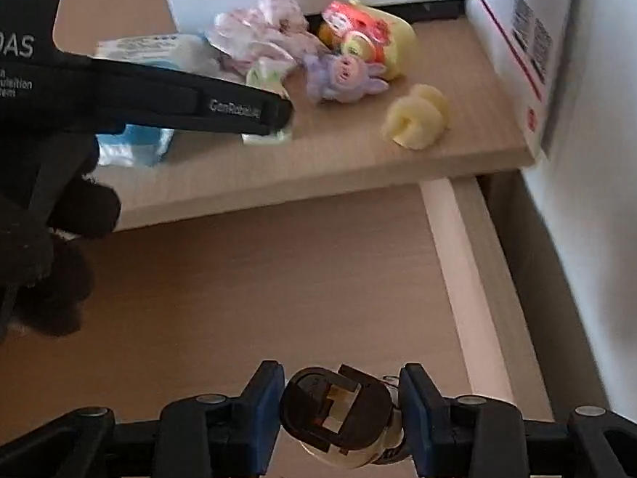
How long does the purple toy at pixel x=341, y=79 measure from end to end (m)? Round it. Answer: about 0.04 metres
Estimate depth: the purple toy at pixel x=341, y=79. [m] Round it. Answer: about 0.31 metres
